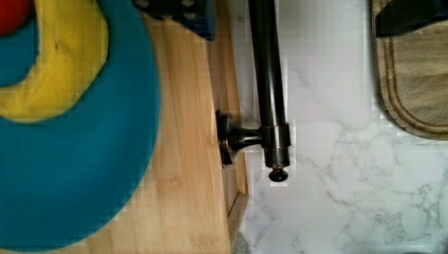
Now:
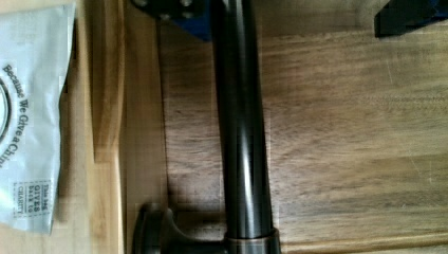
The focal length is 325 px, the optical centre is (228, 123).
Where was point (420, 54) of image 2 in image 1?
out of view
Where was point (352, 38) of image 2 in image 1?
out of view
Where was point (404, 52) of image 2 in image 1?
out of view
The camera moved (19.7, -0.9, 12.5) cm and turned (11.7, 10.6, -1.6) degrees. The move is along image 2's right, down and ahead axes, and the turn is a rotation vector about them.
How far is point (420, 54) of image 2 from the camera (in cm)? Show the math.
In image 1: out of view, so can't triangulate
Estimated depth ~ 21.8 cm
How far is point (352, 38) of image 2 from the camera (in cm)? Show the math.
In image 1: out of view, so can't triangulate
Estimated depth ~ 21.9 cm
